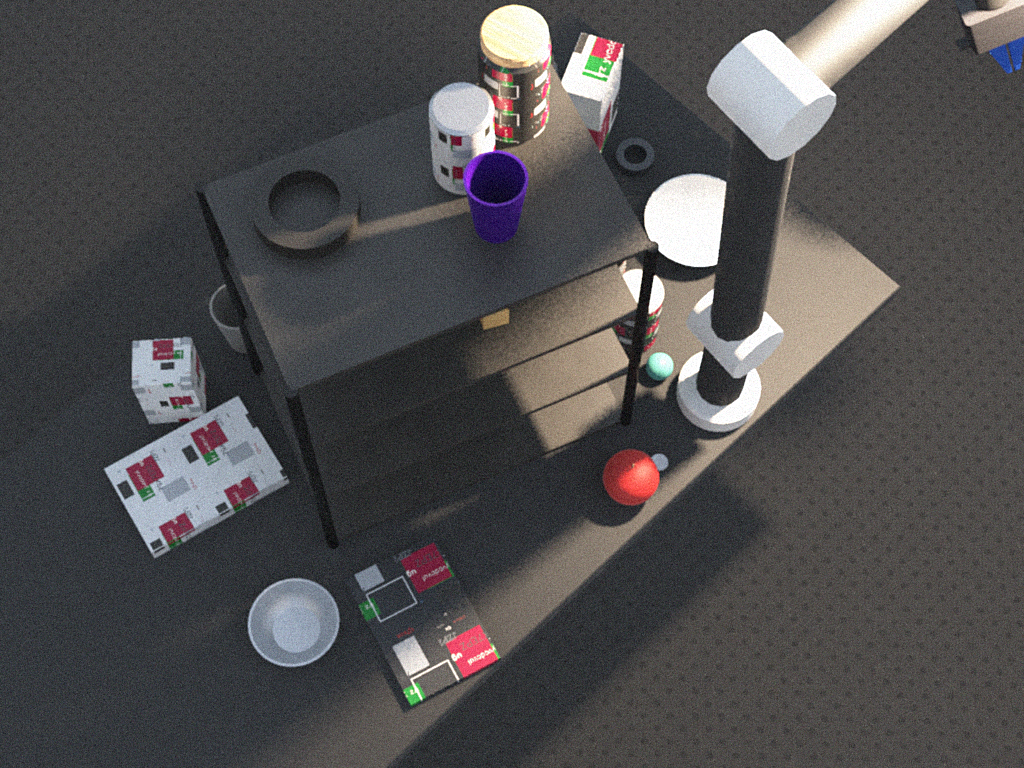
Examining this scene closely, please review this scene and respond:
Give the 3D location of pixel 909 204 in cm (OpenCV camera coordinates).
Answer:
(76.5, -34.5, 328.1)

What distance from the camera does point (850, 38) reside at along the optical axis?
1604 mm

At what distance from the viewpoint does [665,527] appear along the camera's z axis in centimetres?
300.4

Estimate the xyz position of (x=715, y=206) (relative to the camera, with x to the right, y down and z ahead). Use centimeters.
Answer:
(28.0, -24.4, 234.3)

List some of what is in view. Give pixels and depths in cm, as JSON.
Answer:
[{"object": "book", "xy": [422, 620], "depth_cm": 209.6}]

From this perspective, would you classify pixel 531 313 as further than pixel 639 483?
No

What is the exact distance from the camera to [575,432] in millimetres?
2205

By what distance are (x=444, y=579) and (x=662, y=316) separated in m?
0.469

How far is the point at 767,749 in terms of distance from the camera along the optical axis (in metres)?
2.840

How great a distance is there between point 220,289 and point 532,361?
428 millimetres

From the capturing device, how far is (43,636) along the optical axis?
2098mm

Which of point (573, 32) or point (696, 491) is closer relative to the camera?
point (573, 32)

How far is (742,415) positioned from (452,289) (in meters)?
0.562

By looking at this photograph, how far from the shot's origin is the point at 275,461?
2172mm

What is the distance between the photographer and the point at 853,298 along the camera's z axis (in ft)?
7.534

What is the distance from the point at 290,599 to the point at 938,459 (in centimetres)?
141.5

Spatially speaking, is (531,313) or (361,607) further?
(361,607)

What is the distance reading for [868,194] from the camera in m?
3.290
